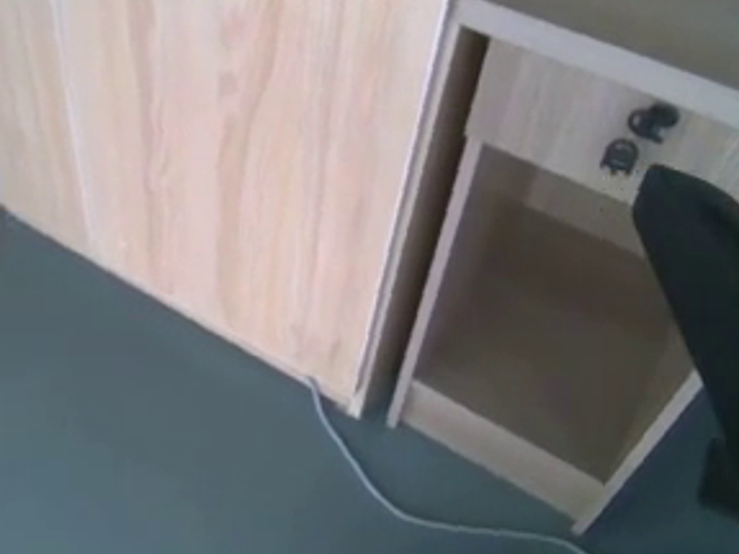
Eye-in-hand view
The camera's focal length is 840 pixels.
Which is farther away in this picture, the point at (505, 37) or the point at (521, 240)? point at (521, 240)
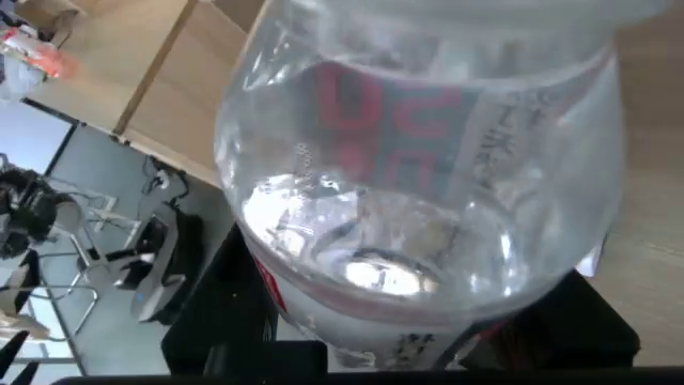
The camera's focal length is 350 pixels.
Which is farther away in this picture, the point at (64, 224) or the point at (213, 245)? point at (213, 245)
